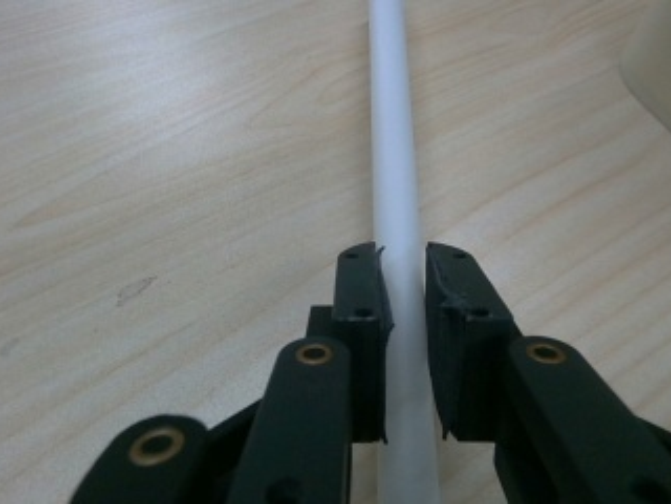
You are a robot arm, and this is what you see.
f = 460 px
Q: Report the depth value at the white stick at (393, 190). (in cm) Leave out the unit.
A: 11.2
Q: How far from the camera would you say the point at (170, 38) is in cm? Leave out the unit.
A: 17.4
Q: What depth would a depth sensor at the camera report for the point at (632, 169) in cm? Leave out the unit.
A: 13.9
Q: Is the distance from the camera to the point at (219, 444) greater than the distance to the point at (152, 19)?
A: nope
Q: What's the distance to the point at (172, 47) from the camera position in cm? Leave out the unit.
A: 17.2
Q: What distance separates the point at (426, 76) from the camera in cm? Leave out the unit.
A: 16.1
